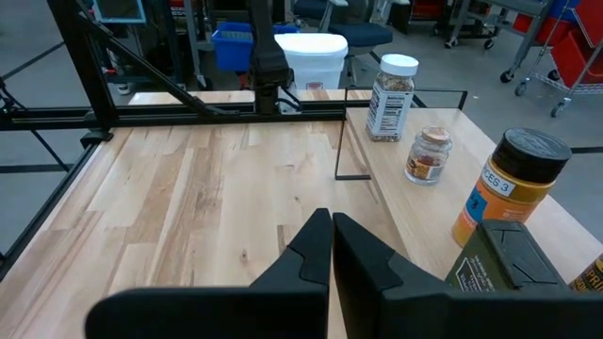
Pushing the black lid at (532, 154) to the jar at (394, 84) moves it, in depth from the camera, farther
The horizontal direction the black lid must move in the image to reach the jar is left.
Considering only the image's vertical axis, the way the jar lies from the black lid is up.
